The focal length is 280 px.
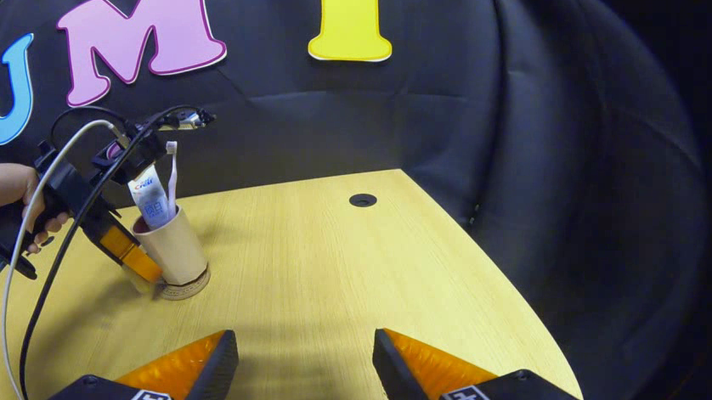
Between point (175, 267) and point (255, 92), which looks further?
point (255, 92)

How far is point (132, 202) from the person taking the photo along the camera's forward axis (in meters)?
0.543

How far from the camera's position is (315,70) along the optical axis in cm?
47.1

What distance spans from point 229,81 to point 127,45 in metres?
0.240

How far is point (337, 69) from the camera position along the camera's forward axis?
480mm

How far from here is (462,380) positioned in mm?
85

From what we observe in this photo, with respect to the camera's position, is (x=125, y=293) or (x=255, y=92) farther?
(x=255, y=92)

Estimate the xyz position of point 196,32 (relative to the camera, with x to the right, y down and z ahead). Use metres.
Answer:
(-0.262, -0.358, 0.345)

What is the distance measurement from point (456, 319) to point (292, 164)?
19.15 inches

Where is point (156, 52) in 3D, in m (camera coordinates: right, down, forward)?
(-0.343, -0.329, 0.335)

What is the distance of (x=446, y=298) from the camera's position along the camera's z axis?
310mm

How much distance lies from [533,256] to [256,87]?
745 mm

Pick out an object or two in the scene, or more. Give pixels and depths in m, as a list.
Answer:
- round coaster [184, 290]: 0.313 m
- cup [176, 248]: 0.293 m

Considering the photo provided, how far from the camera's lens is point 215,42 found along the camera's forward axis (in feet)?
1.221

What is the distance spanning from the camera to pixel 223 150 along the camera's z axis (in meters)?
0.531

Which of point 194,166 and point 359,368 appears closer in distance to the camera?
point 359,368

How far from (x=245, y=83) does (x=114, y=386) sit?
0.536 meters

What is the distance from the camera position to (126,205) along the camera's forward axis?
539mm
